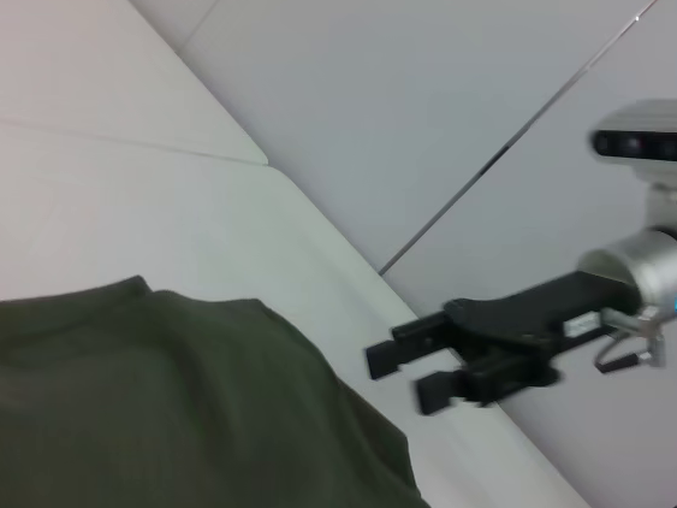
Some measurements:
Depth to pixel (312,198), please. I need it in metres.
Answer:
about 0.865 metres
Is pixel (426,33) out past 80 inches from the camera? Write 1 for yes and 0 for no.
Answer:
0
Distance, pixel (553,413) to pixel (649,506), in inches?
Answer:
about 5.0 inches
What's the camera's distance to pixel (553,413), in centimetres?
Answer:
about 78.3 centimetres
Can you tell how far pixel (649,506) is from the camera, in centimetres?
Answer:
about 75.7 centimetres
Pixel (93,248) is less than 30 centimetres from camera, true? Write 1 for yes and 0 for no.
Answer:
0
